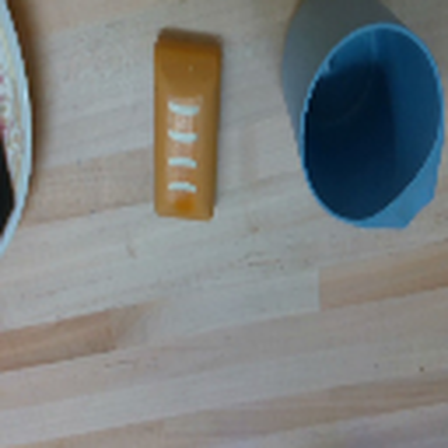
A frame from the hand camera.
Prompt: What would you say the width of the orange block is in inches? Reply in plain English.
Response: Maybe 1.7 inches.

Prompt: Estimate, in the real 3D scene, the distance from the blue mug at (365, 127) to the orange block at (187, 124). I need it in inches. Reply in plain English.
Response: 4.8 inches

